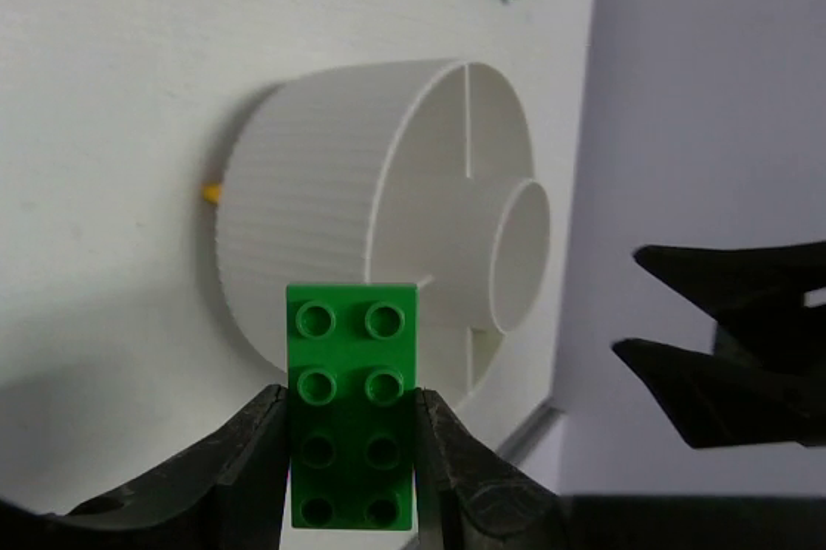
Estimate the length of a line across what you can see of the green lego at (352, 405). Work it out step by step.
Actual size ≈ 6.1 cm
Endpoints: (352, 286), (352, 528)
Size in pixels = 528 − 286 = 242 px
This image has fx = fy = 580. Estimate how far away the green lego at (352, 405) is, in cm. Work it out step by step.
Depth = focal length × actual size ÷ size in pixels = 580 × 6.1 ÷ 242 = 14.6 cm
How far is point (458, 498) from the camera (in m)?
0.078
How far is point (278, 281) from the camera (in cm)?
21.3
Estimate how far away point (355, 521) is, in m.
0.147
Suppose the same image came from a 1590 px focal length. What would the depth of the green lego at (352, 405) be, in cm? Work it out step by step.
Depth = focal length × actual size ÷ size in pixels = 1590 × 6.1 ÷ 242 = 40.1 cm
